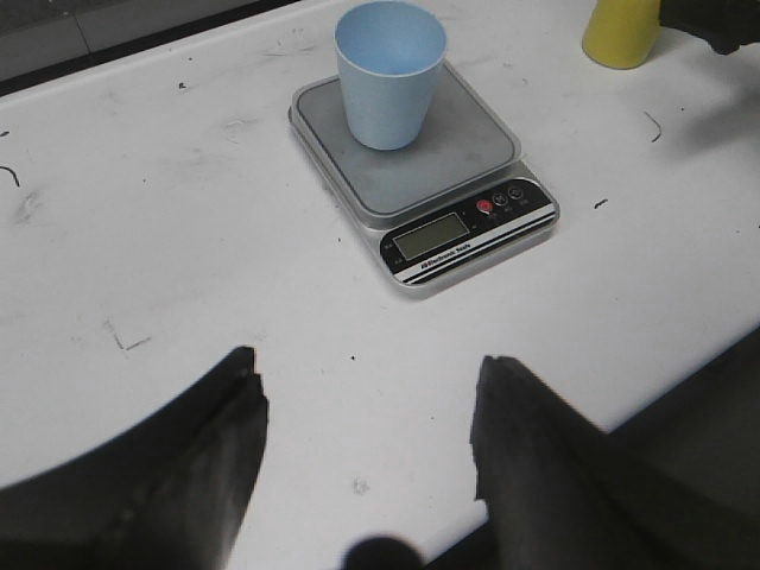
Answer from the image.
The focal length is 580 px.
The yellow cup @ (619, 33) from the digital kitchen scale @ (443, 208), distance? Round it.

25 cm

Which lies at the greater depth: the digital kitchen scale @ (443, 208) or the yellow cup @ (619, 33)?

It would be the yellow cup.

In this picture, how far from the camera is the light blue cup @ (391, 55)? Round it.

I'd estimate 43 cm.

